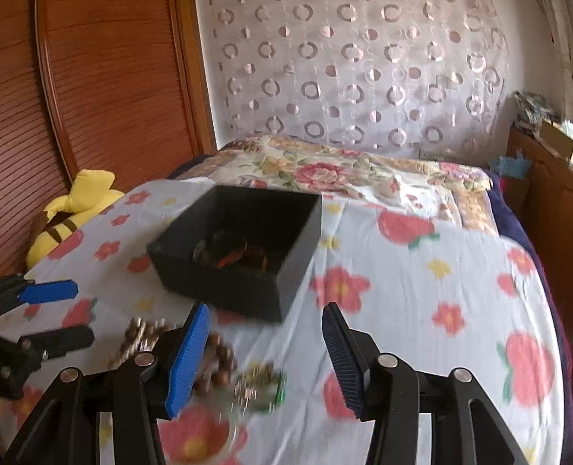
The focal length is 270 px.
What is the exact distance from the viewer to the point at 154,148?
1.03 metres

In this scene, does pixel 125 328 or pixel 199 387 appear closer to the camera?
pixel 199 387

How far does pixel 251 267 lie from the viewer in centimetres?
25.3

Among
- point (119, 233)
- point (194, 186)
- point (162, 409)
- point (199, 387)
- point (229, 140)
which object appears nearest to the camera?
point (162, 409)

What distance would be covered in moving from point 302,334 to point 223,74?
2.27m

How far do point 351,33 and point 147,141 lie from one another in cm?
153.2

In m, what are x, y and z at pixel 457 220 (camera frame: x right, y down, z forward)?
(0.580, -0.045, 0.763)

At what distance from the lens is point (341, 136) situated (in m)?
1.94

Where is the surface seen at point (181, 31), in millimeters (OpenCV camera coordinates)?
(-485, -994, 948)

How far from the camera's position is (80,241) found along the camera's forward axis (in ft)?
1.07

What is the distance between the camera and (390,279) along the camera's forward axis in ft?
0.80

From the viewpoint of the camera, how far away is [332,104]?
1.81 meters

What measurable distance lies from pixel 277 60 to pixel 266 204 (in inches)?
75.97

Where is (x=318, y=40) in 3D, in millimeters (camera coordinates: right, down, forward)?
(262, -1382, 1541)

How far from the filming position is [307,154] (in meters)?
1.27

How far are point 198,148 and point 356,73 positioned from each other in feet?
4.02

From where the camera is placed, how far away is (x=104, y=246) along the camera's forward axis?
314mm

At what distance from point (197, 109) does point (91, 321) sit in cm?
127.5

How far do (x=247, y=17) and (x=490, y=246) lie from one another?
218.3 centimetres

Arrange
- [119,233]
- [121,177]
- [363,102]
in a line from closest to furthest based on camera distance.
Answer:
[119,233] → [121,177] → [363,102]

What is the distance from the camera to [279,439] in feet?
0.43

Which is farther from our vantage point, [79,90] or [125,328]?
[79,90]

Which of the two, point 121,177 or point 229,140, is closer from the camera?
point 121,177
